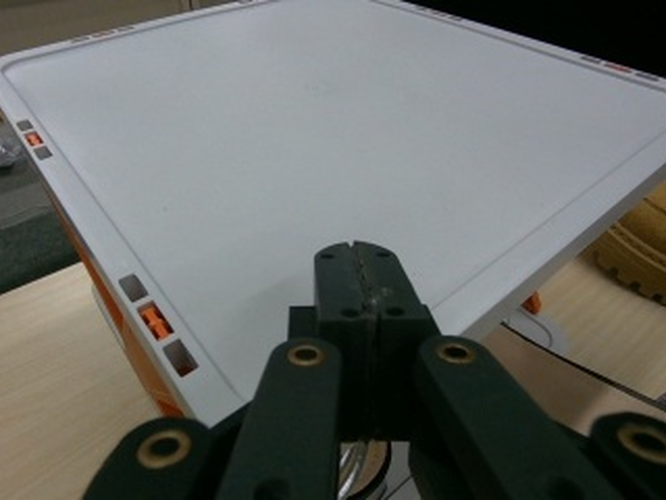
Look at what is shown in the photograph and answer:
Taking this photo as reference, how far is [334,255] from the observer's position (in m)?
0.098

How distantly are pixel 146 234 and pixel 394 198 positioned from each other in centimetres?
7.4

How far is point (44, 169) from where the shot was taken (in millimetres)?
152

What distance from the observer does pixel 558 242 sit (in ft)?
0.379

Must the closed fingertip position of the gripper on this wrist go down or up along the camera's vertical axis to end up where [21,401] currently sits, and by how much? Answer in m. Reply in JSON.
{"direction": "down", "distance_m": 0.086}

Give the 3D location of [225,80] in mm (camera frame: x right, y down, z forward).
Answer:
(-51, -80, 210)

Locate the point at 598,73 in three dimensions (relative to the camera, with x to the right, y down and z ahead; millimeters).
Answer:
(126, -84, 219)

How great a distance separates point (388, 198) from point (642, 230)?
0.911ft

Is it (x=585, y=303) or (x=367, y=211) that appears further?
(x=585, y=303)

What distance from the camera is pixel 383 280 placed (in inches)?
3.47

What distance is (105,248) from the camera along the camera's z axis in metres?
0.108

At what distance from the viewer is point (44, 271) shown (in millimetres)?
1195

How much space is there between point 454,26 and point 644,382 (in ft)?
0.833

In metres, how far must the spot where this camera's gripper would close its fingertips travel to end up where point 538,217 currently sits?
0.058

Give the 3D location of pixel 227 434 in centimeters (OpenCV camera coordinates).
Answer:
(-1.5, 2.6, 6.2)

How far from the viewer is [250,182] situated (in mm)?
152

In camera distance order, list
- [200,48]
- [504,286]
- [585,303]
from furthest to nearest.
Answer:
[585,303]
[200,48]
[504,286]

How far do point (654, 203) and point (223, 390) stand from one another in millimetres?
357

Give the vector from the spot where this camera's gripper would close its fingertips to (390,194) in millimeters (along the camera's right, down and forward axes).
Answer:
(13, -25, 33)

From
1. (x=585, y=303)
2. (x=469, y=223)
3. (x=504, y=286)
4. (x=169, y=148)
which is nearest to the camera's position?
(x=504, y=286)

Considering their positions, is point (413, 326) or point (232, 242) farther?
point (232, 242)

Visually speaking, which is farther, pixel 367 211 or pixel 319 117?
pixel 319 117

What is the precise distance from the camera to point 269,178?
15.5cm

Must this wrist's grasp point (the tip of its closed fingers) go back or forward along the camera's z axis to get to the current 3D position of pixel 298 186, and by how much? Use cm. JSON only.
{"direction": "forward", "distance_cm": 3.7}

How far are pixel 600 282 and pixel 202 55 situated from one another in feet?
1.078

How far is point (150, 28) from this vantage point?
0.259 m
